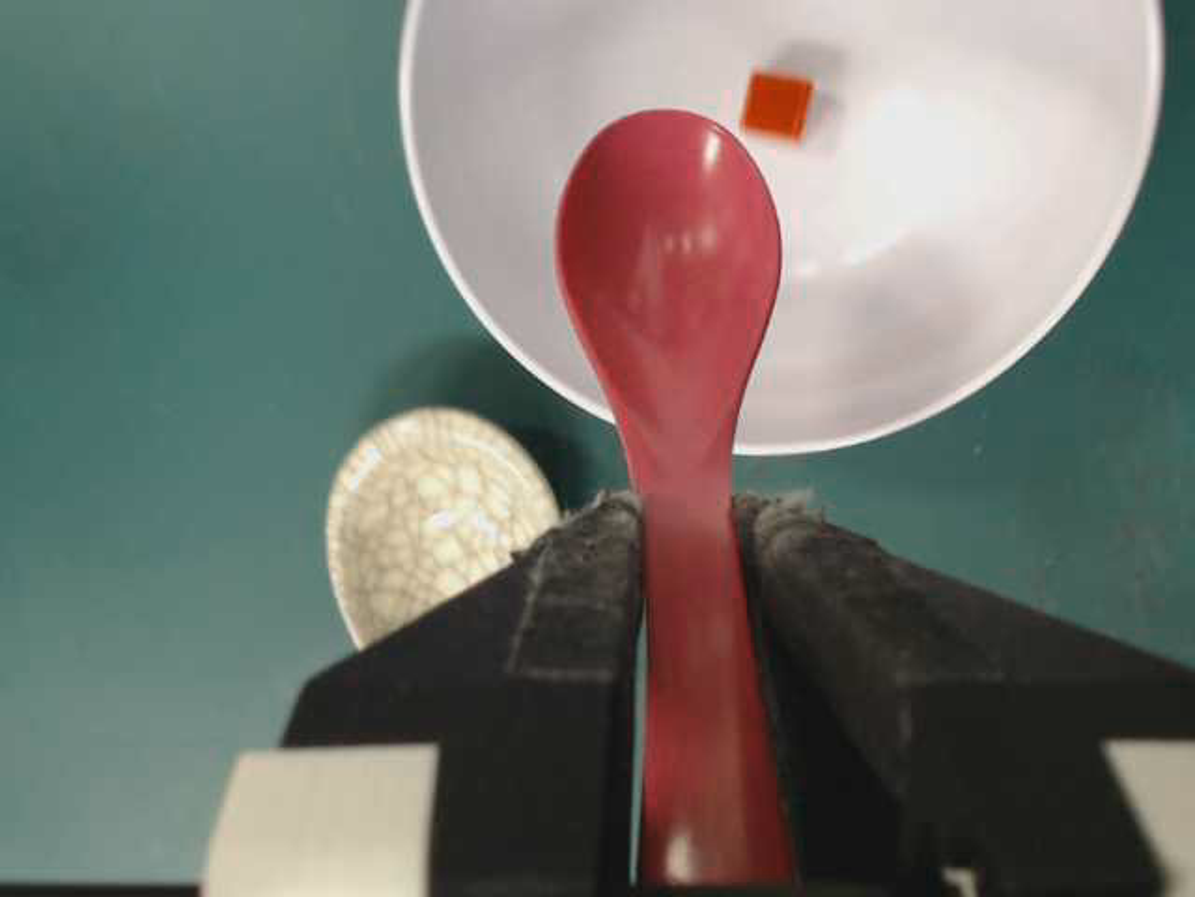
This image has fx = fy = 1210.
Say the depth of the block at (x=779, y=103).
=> 29.2 centimetres.
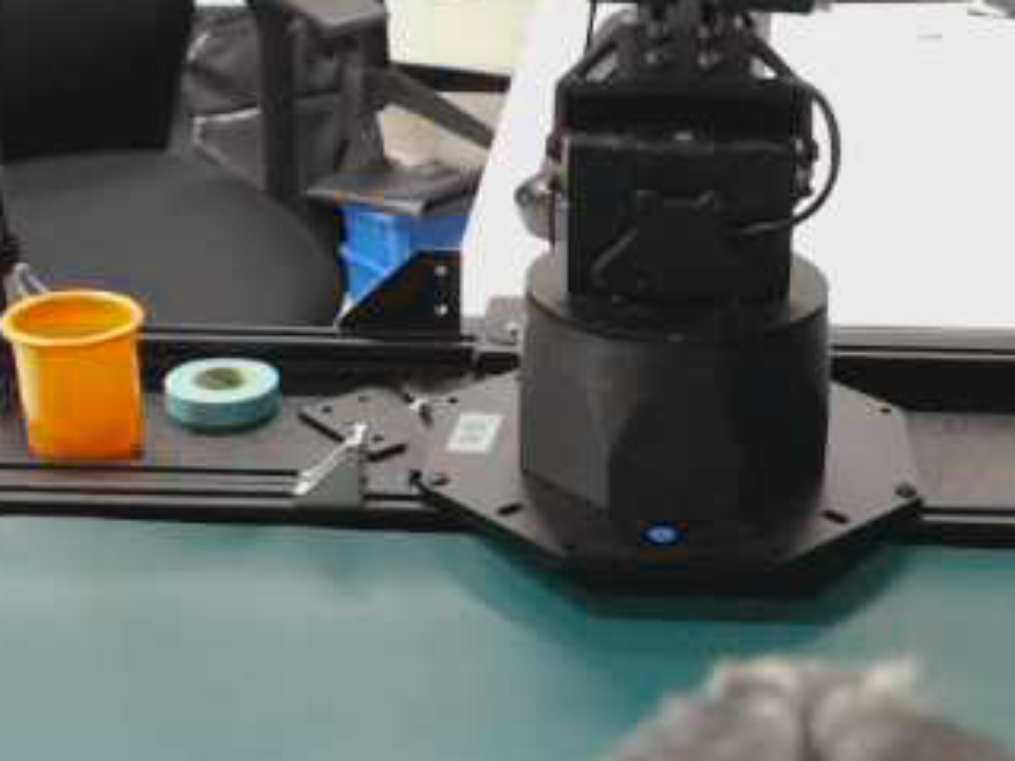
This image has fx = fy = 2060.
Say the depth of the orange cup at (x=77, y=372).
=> 80.6 centimetres.
